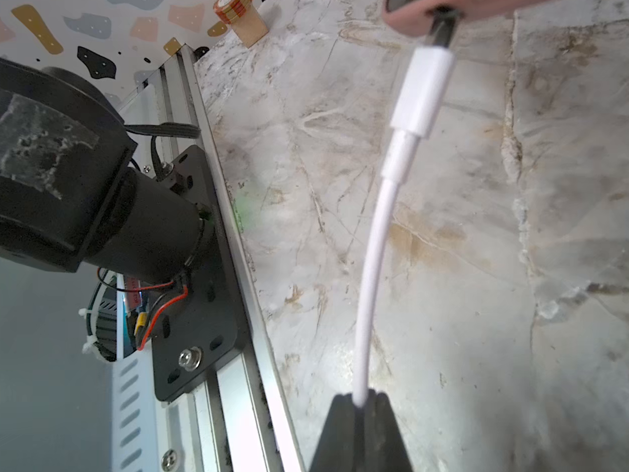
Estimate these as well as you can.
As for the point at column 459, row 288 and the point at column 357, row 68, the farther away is the point at column 357, row 68.
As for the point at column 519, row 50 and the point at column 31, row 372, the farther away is the point at column 31, row 372.
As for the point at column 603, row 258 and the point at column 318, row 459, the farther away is the point at column 603, row 258.
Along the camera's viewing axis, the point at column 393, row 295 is 7.0 inches out.
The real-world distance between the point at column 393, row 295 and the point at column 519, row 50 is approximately 6.5 inches.
